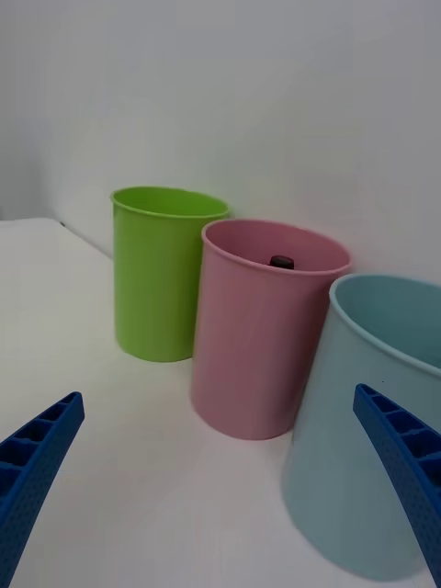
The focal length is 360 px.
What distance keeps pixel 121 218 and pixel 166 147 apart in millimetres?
223

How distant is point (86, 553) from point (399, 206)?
1.445 ft

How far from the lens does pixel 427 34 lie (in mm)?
326

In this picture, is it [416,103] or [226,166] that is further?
[226,166]

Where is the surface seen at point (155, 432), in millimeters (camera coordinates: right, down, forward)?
(-71, 158, 420)

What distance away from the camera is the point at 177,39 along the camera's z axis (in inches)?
20.88

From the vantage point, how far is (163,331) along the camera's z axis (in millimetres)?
510

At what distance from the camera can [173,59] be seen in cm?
54.6

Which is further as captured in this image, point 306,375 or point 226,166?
point 226,166

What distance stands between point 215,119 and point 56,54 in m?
0.52

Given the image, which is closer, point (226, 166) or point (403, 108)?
point (403, 108)

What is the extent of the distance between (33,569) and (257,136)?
51.2 cm

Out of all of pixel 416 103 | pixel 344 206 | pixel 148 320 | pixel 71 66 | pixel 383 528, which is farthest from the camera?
pixel 71 66

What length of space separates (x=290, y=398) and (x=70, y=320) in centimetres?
38.9

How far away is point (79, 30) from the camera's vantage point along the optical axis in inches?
27.48

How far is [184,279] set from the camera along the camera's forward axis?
1.566 ft

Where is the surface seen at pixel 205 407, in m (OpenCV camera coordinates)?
(-0.014, 0.134, 0.438)

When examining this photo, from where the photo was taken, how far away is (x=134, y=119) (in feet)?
2.13

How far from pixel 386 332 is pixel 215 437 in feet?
0.74

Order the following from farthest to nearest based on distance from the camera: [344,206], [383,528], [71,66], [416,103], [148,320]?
[71,66] → [148,320] → [344,206] → [416,103] → [383,528]

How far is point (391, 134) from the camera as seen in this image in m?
0.37

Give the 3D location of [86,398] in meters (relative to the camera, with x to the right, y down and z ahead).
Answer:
(-0.163, 0.128, 0.453)

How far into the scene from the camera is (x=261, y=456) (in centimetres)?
40.9
